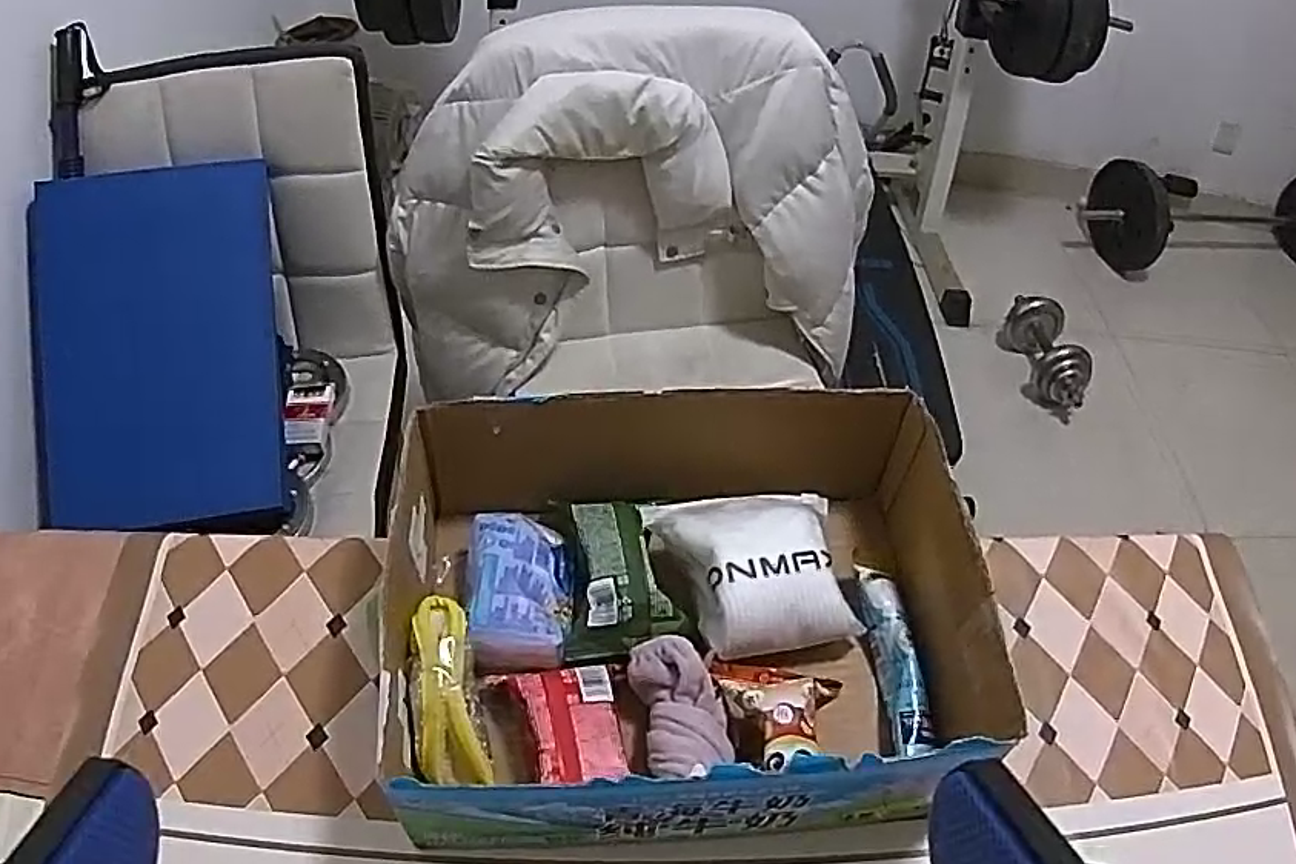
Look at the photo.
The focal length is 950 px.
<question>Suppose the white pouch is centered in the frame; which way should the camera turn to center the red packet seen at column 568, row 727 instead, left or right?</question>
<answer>left</answer>
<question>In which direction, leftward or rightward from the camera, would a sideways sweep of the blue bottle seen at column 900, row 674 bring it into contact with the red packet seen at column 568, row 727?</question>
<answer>leftward</answer>
